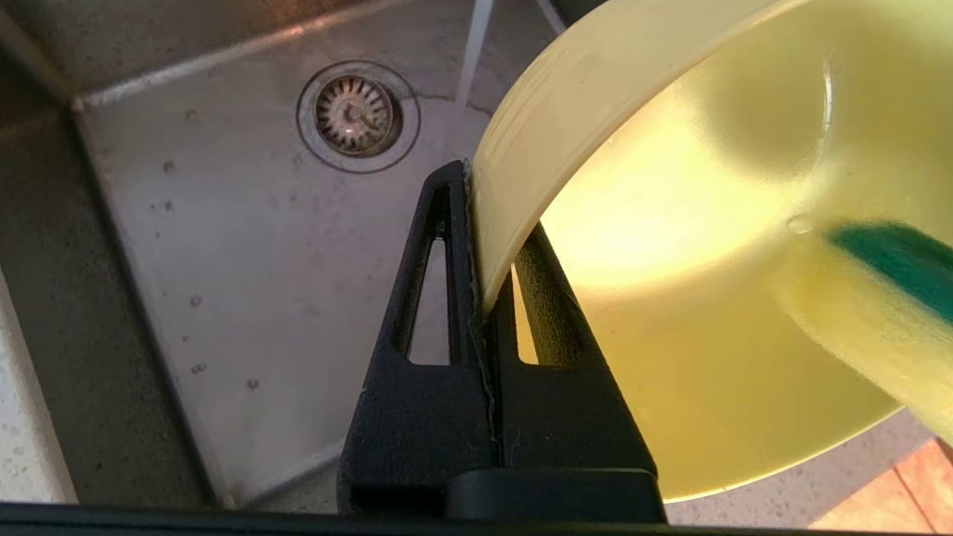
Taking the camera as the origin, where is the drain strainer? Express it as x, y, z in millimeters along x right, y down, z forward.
(-52, -98, 562)
